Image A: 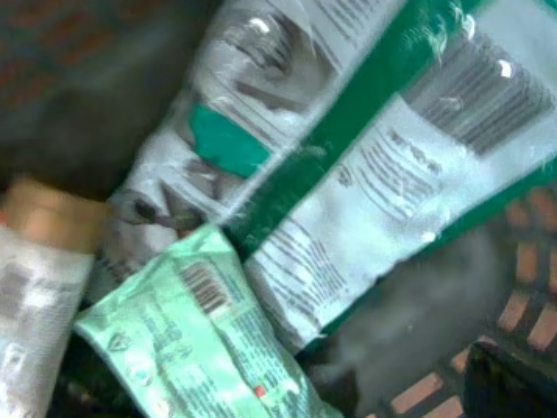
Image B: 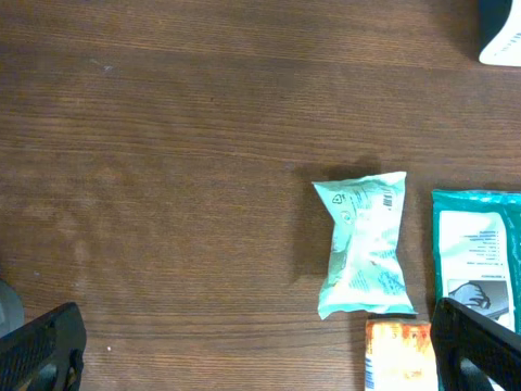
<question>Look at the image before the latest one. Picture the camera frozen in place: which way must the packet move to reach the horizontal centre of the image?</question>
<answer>Right</answer>
